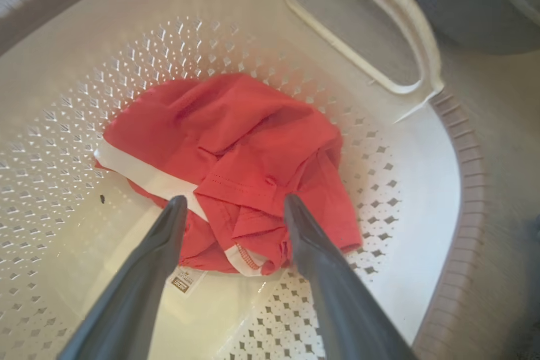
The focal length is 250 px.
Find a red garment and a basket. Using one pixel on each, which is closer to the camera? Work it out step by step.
Red garment: pixel (235, 130), depth ≈ 19.8 cm
Basket: pixel (470, 165), depth ≈ 12.6 cm
Comparison: 12.6 < 19.8
Closer: basket
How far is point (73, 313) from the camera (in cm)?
20.3
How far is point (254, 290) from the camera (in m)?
0.23
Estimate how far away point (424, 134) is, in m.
0.14
